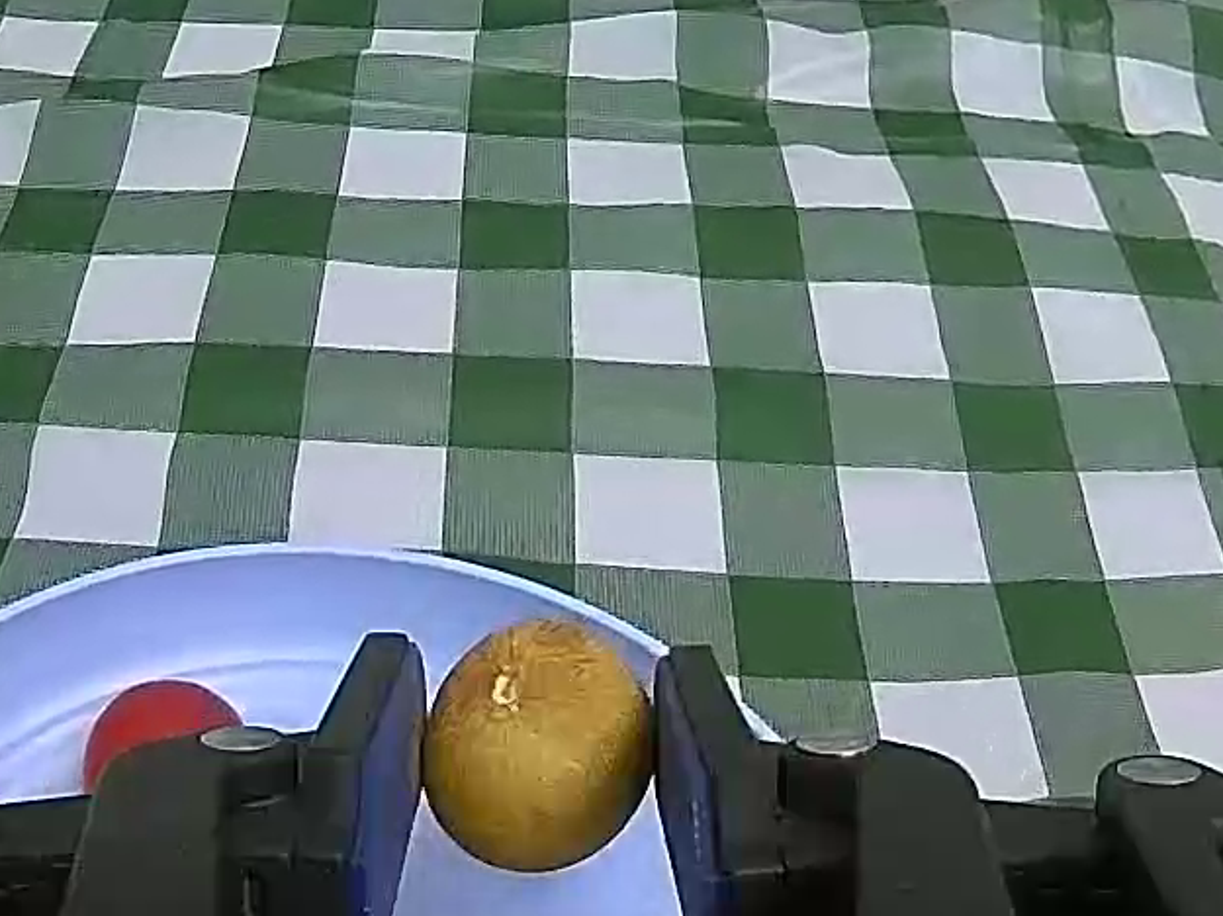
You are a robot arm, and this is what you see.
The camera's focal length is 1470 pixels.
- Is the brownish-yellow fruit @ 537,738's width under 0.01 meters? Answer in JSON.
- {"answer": false}
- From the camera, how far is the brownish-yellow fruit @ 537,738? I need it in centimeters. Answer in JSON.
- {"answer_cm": 12.8}
